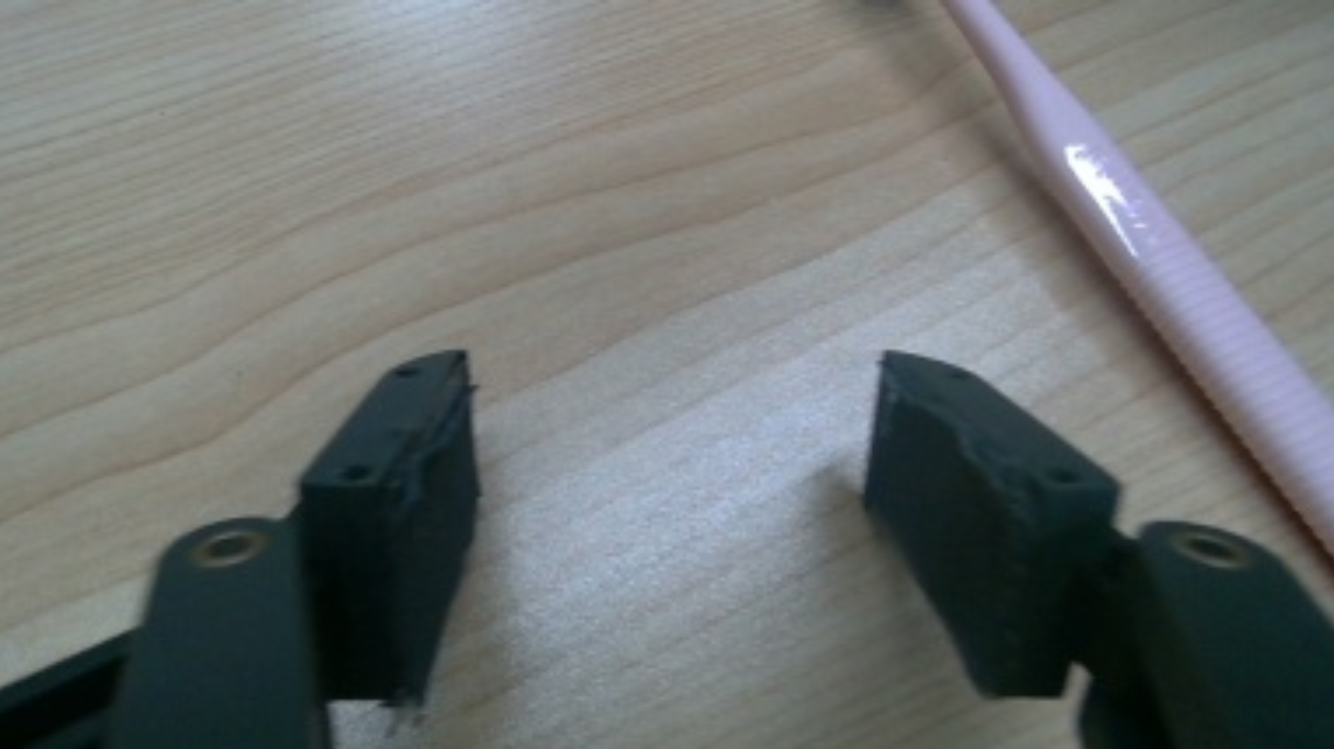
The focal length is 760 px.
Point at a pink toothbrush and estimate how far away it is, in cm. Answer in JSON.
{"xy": [1311, 449], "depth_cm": 11.0}
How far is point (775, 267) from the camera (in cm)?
12.7
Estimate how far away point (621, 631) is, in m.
0.102
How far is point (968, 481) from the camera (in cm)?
7.7
